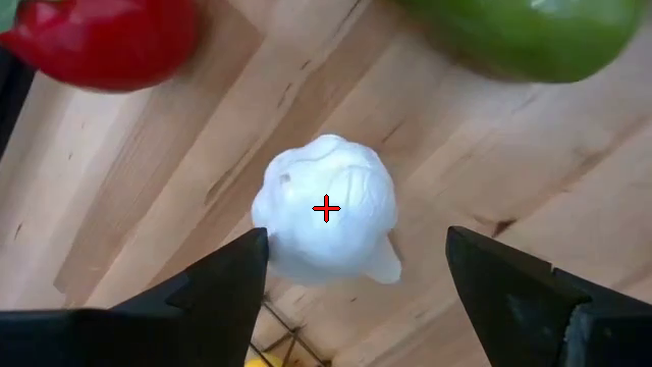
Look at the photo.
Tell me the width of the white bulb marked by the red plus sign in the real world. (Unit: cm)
approximately 5.3 cm
